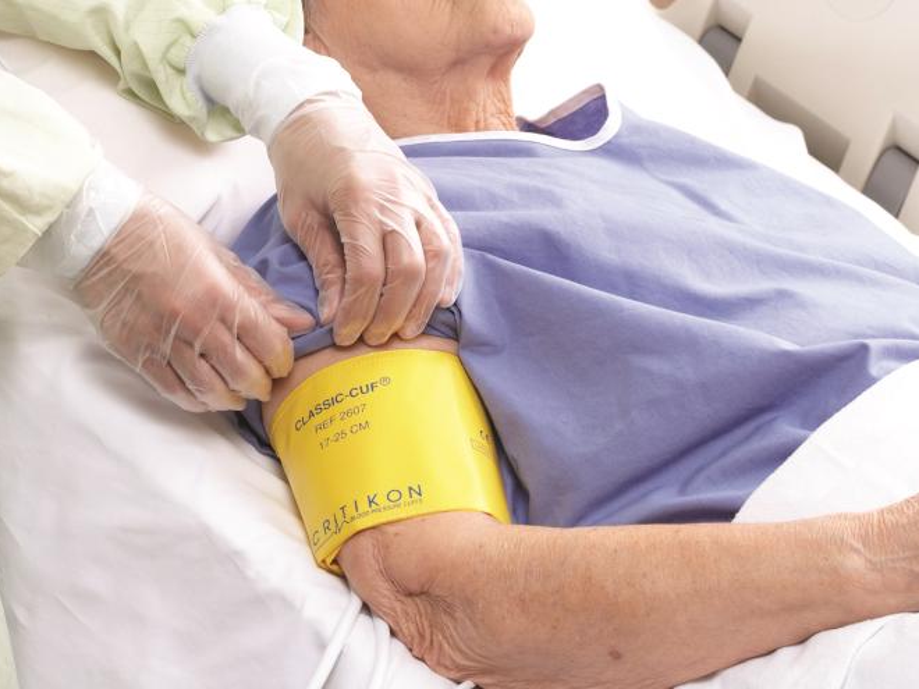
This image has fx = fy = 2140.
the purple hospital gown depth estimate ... 1164mm
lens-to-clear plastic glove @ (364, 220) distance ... 1157mm
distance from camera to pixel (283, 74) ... 1229mm
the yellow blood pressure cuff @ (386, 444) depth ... 1124mm
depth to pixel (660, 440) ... 1145mm
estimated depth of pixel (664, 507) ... 1128mm
